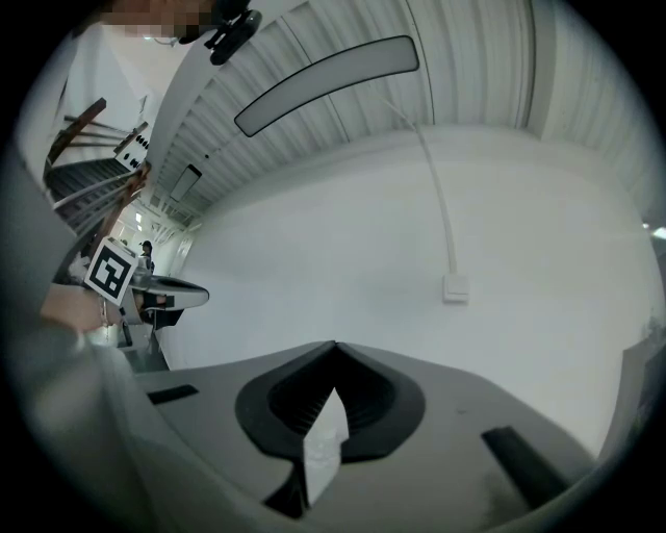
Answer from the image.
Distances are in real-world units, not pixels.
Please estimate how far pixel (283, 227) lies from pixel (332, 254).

18.5 in

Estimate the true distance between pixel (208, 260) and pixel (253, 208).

29.2 in

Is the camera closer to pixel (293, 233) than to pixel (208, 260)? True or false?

true

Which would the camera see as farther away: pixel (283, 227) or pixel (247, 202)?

pixel (247, 202)

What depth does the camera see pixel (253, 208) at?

54.2 in

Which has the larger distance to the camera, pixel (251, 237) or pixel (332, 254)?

pixel (251, 237)

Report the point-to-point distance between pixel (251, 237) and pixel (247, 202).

26.1 in

